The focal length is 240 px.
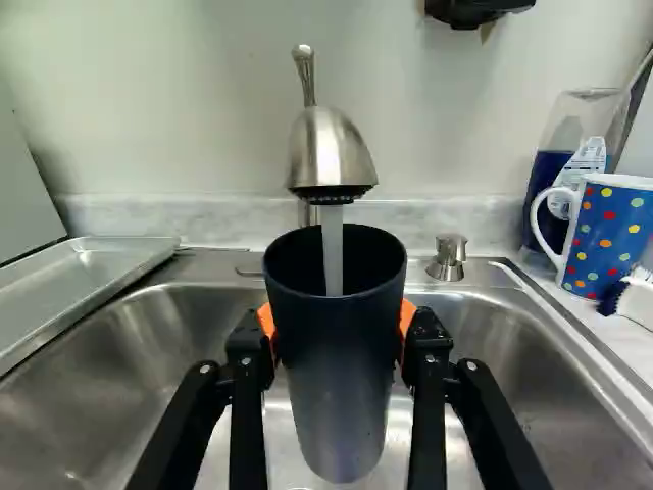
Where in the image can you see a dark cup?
[343, 408]

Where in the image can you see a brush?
(631, 299)

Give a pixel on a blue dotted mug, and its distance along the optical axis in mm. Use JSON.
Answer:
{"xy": [608, 239], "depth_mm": 274}

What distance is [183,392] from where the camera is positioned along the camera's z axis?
0.357 ft

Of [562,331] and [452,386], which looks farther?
[562,331]

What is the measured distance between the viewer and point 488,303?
299 millimetres

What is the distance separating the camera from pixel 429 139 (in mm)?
386

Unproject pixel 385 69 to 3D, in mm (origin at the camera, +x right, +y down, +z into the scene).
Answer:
(72, -270, 355)

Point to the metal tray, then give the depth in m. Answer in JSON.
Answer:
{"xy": [87, 277], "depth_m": 0.385}

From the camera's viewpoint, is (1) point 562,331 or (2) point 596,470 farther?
(1) point 562,331

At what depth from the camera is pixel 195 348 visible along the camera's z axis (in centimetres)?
37.2

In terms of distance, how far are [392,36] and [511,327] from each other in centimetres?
41.2

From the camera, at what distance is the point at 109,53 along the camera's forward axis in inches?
14.58

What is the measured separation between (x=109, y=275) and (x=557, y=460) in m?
0.603

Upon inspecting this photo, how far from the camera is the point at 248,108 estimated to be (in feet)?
1.284

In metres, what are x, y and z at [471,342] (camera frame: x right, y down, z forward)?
(0.171, 0.110, 0.306)

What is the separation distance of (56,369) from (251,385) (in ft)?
0.956

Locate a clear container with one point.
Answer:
(557, 153)

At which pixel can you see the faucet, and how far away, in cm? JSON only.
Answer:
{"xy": [333, 153], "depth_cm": 12.2}

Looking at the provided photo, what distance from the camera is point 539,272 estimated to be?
0.361m

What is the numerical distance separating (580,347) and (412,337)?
236 millimetres

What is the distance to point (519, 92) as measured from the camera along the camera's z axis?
0.350m

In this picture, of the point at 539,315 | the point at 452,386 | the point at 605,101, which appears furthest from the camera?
the point at 605,101
